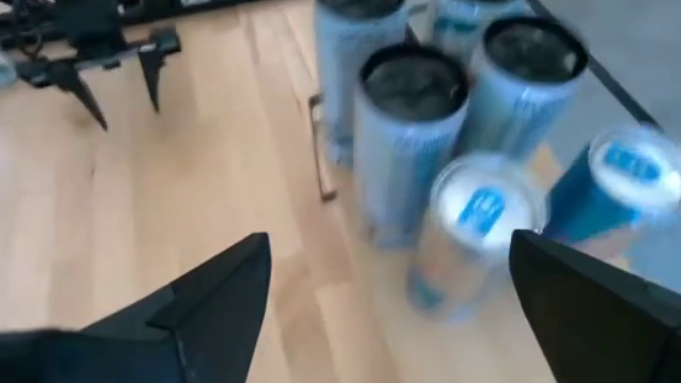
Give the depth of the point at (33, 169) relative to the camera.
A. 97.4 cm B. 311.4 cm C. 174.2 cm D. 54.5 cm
D.

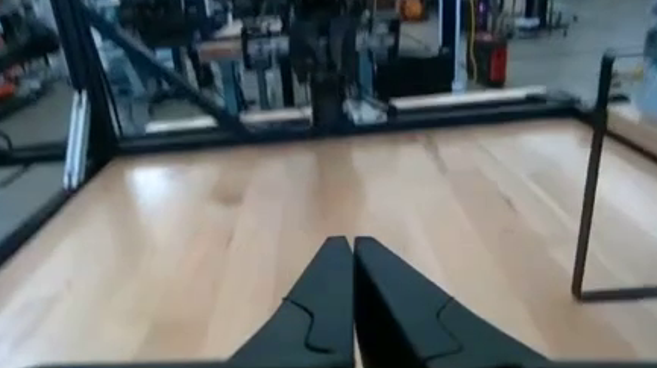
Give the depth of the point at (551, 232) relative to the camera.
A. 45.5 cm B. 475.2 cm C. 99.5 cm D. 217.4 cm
A.

